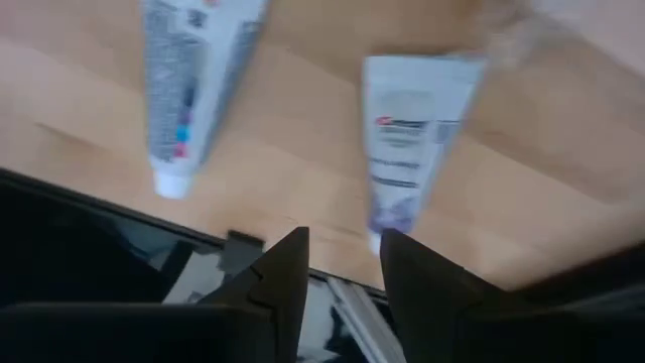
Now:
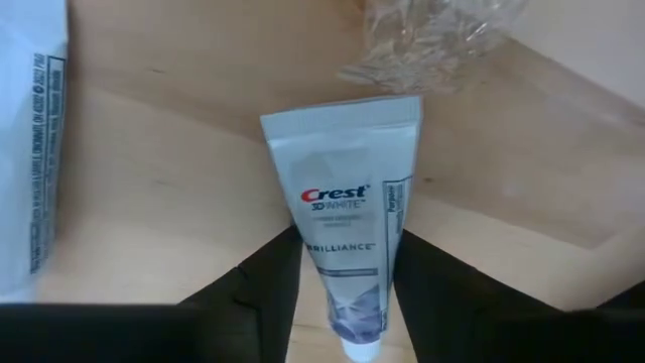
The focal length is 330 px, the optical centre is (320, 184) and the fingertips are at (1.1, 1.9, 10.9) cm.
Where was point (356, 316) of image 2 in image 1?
[392, 216]
